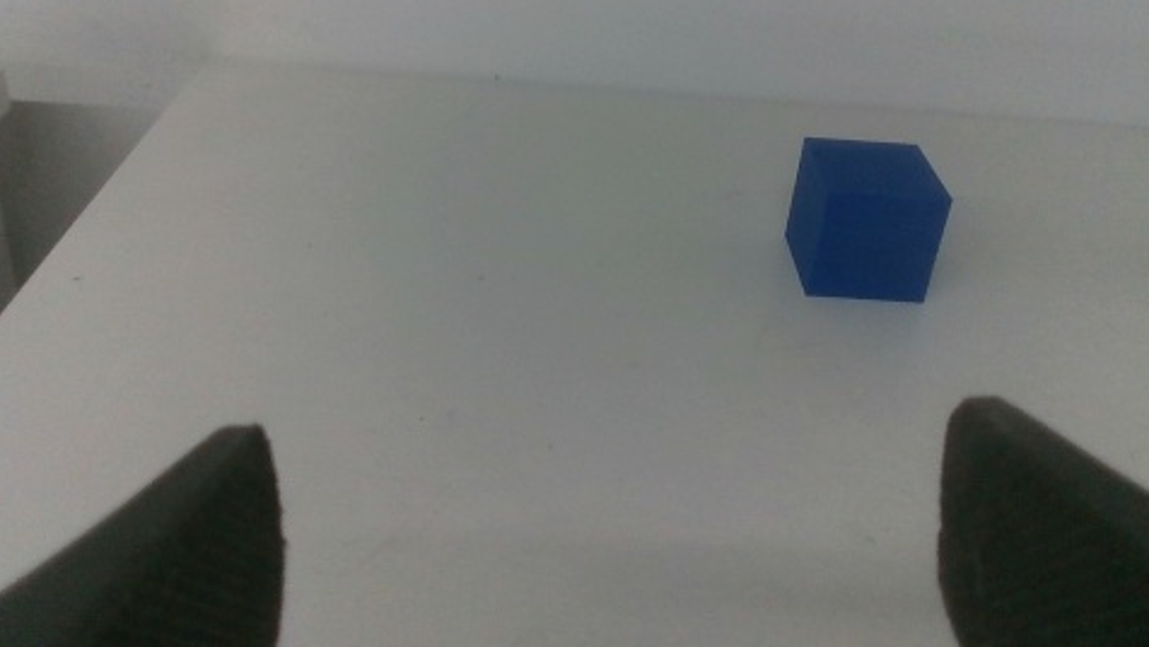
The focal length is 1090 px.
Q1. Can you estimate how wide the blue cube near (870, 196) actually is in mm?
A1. 66

